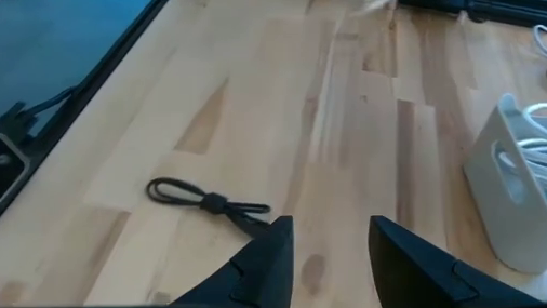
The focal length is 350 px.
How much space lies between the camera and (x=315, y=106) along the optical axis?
0.385 meters

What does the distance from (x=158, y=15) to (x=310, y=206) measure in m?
0.338

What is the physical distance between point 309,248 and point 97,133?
9.02 inches

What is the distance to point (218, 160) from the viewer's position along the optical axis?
13.18 inches

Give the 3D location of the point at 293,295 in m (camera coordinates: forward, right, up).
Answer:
(0.258, 0.015, -0.106)

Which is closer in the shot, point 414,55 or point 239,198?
point 239,198

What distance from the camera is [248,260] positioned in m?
0.074

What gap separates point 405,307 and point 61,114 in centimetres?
37.6

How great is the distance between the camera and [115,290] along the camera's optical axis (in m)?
0.258

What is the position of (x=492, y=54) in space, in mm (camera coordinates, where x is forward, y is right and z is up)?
(464, 302, 138)

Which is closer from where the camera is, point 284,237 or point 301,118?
point 284,237

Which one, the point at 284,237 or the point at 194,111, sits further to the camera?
the point at 194,111

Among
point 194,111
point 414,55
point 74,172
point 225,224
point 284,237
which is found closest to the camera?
point 284,237

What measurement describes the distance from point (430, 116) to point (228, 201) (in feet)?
0.800

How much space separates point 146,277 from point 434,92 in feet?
1.188

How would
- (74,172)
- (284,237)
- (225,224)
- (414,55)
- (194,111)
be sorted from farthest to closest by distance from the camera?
1. (414,55)
2. (194,111)
3. (74,172)
4. (225,224)
5. (284,237)

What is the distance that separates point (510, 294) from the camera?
0.185 ft

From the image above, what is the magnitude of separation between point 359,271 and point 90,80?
336 millimetres

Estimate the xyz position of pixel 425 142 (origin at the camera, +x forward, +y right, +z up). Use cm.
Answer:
(36.0, 16.1, 1.3)

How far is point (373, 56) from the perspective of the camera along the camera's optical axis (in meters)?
0.447

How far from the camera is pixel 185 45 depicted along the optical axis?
1.447 feet

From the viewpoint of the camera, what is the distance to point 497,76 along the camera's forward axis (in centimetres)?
43.5

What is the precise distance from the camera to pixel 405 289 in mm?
74
